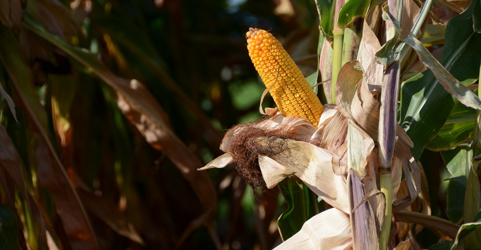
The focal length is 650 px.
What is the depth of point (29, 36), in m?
1.11
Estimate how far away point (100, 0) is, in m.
1.43
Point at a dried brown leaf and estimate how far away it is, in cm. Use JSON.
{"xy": [164, 139], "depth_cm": 109.6}
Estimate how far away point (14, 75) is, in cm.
104.0
